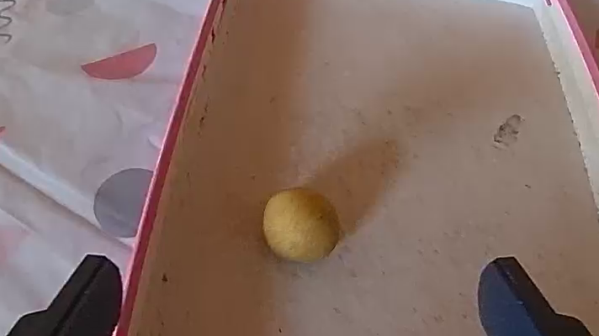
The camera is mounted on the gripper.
Ignore everything else; how wide is the small yellow fruit at pixel (300, 224)? Answer in centimeters.
2.6 centimetres

